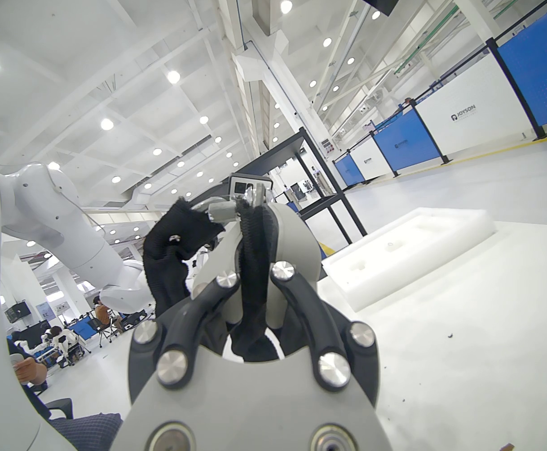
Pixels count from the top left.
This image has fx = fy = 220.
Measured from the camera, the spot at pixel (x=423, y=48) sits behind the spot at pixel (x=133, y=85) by 1.09 m.
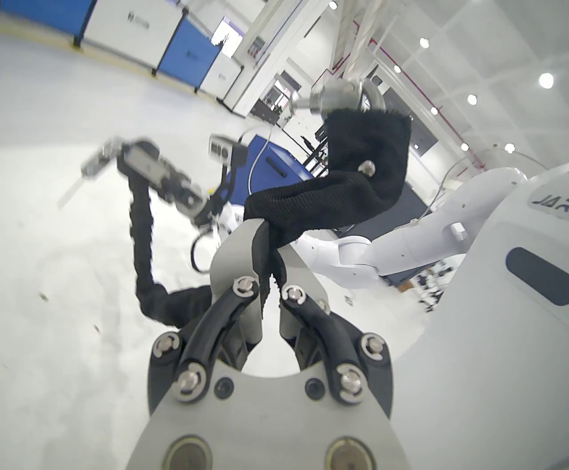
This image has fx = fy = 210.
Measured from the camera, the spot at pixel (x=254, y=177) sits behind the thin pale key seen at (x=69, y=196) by 0.77 m.
